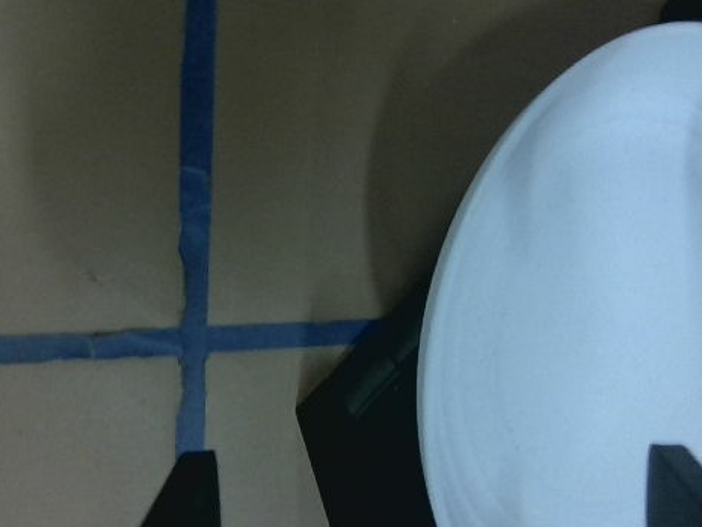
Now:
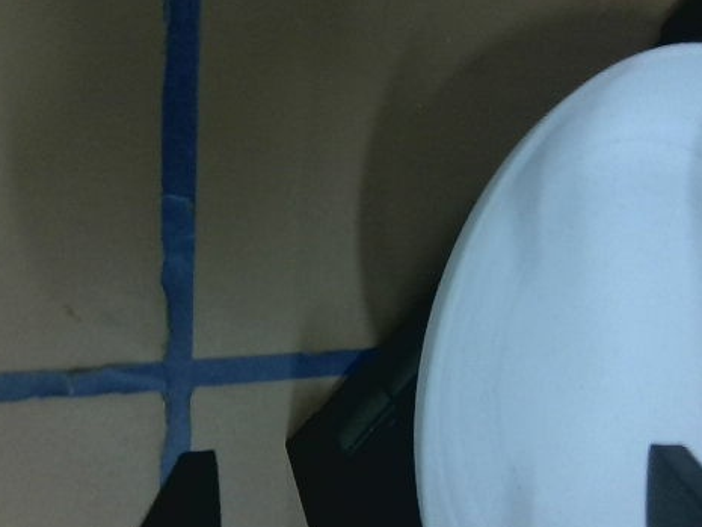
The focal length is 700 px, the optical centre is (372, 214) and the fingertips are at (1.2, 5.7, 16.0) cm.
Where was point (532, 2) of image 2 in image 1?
out of view
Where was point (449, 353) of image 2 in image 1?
[450, 319]
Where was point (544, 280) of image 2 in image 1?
[542, 251]
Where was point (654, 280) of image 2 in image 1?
[650, 254]
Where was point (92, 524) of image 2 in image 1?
[112, 483]
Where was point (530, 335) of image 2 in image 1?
[529, 305]
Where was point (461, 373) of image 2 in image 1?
[461, 336]
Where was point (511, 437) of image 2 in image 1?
[509, 402]
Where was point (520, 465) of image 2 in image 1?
[518, 427]
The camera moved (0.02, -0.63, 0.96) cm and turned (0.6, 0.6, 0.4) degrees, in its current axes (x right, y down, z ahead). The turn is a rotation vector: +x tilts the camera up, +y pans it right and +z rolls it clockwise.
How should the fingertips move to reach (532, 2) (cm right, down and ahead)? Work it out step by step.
Match in image 1: out of view, so can't triangulate
Depth ≈ 22.4 cm
Right of the camera = (x - centre x) × depth / focal length = (532 - 372) × 22.4 / 700 = 5.1 cm
Down from the camera = (y - centre y) × depth / focal length = (2 - 214) × 22.4 / 700 = -6.8 cm
Offset = (right, down, depth) - fingertips = (5.1, -6.8, 22.4) - (1.2, 5.7, 16.0) = (3.9, -12.5, 6.4) cm
Between the fingers? no
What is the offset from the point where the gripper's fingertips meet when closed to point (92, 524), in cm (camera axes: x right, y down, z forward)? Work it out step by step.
Match in image 1: (112, 483)
Lens distortion: small
Without the rotation = (112, 483) rotated by (-0.6, -0.6, -0.4) degrees = (104, 494)
Shift in y = 494 - 524 = -30 px
Pixels from centre = 494 - 214 = 280 px
Depth = (focal length × move down - pixels from centre × move ahead) / shift = (700 × (-0.63) - 280 × 0.96) / (-30) = (-441 - 268.8) / (-30) = -709.8 / (-30) = 23.7 cm
Right of the camera = (x - centre x) × depth / focal length = (92 - 372) × 23.7 / 700 = -9.5 cm
Down from the camera = (y - centre y) × depth / focal length = (524 - 214) × 23.7 / 700 = 10.5 cm
Offset = (right, down, depth) - fingertips = (-9.5, 10.5, 23.7) - (1.2, 5.7, 16.0) = (-10.7, 4.8, 7.7) cm
Between the fingers? no
